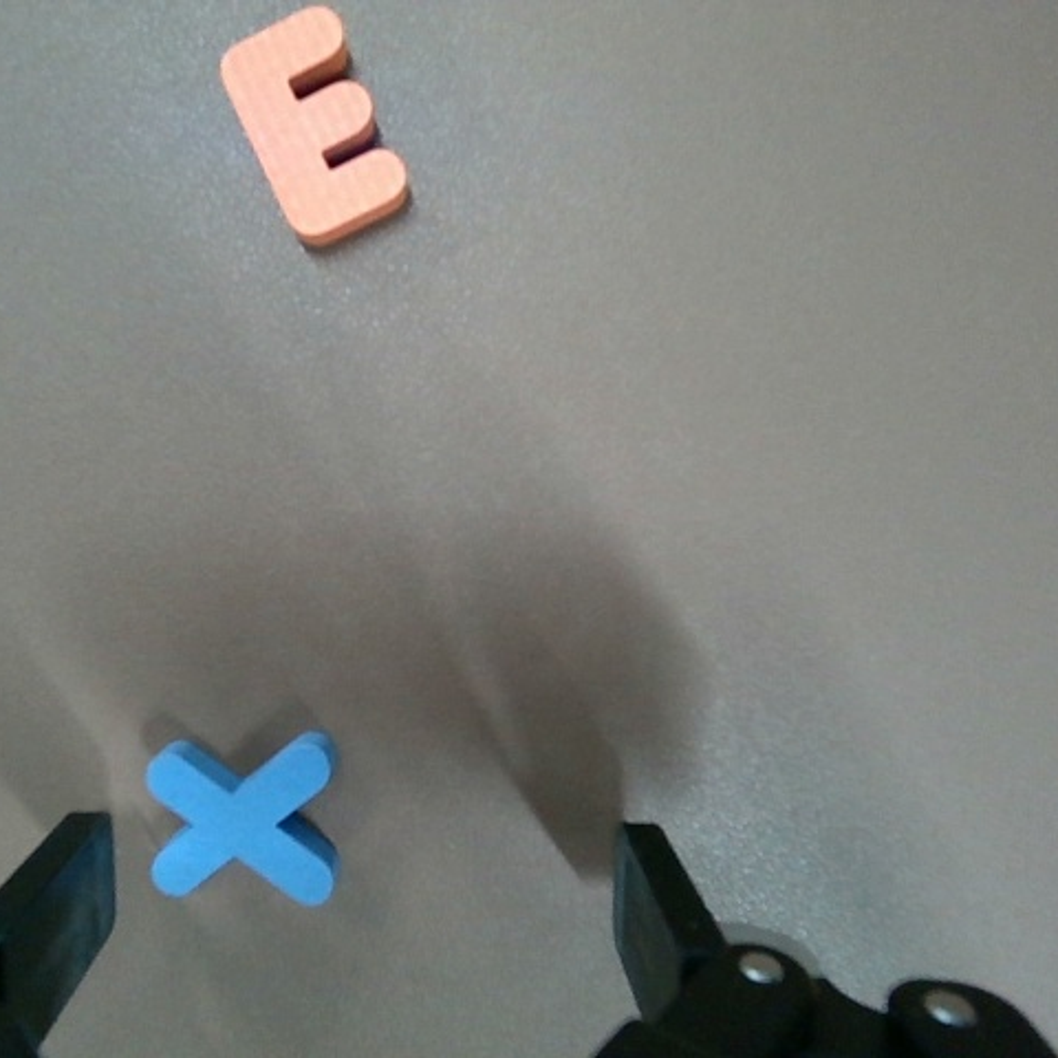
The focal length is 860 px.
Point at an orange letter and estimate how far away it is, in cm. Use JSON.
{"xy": [331, 192], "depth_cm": 13.4}
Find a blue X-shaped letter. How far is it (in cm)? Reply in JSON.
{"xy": [247, 821], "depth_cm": 14.6}
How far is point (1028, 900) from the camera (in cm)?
15.3
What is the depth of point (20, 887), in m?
0.127
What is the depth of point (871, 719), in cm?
15.0
